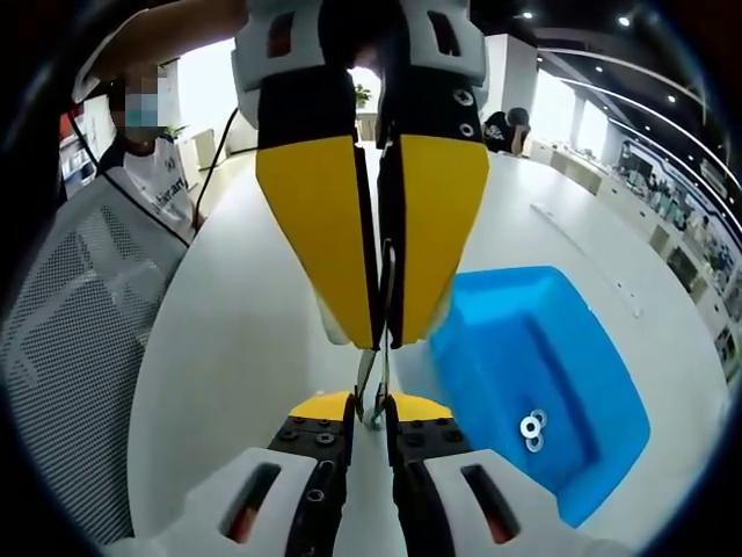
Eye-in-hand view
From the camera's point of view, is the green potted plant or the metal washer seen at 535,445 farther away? The green potted plant.
